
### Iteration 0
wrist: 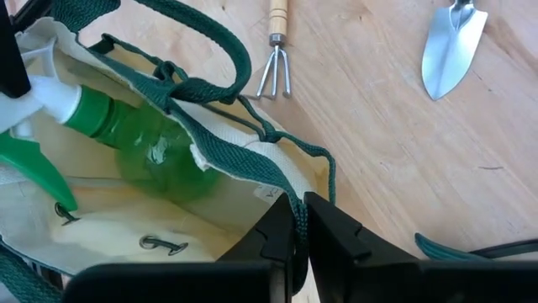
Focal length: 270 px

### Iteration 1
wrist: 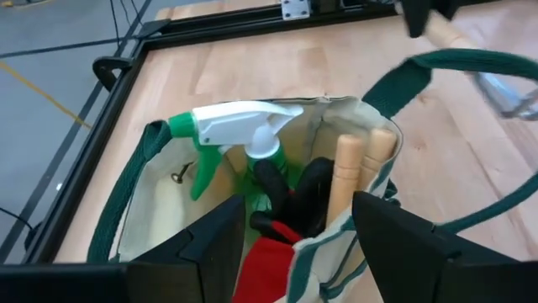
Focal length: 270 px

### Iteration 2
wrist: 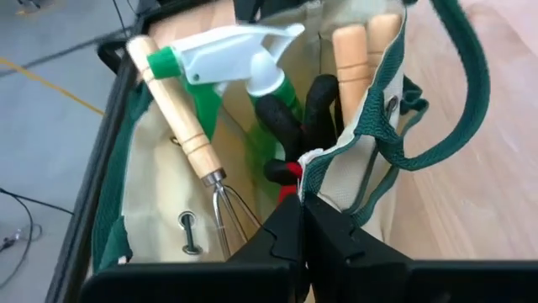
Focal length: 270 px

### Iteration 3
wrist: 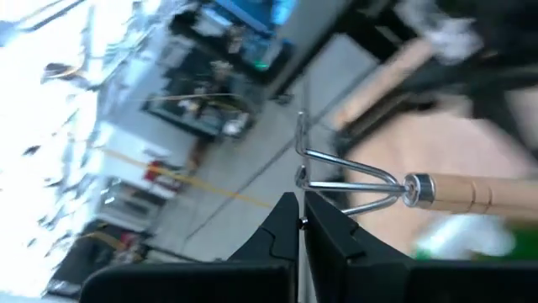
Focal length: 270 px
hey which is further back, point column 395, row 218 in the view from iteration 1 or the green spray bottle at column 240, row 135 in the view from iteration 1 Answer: The green spray bottle at column 240, row 135 in the view from iteration 1.
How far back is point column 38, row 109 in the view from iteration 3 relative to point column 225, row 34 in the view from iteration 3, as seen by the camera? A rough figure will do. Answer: 2818 millimetres.
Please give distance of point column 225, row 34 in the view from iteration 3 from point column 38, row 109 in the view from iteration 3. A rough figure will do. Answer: 4139 millimetres.
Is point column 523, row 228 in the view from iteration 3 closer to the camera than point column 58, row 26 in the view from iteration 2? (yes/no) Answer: Yes.
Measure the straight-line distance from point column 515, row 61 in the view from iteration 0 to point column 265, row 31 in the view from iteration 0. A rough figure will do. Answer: 202 millimetres.
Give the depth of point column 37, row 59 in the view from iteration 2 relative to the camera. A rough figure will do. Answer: 2630 millimetres.
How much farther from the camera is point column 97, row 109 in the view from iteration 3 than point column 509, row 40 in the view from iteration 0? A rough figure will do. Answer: 3973 millimetres.
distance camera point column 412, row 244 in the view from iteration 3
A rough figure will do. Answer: 412 millimetres.
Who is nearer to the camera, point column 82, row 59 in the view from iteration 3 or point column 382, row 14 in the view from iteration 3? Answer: Point column 382, row 14 in the view from iteration 3.
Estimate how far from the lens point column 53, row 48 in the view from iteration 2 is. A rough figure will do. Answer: 2638 millimetres.
